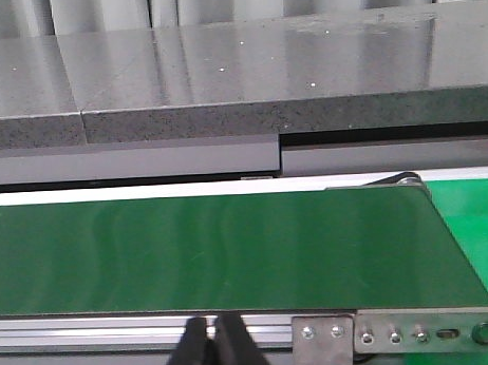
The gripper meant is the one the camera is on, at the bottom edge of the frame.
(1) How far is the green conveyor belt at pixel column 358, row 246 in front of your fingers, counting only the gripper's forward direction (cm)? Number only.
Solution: 21.6
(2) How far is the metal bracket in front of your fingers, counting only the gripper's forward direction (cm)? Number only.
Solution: 15.2
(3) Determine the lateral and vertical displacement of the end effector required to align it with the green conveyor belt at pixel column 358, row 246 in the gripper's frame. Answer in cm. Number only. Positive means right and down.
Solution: [9.4, 7.0]
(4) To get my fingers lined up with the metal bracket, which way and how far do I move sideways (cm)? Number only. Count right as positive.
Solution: 5.9
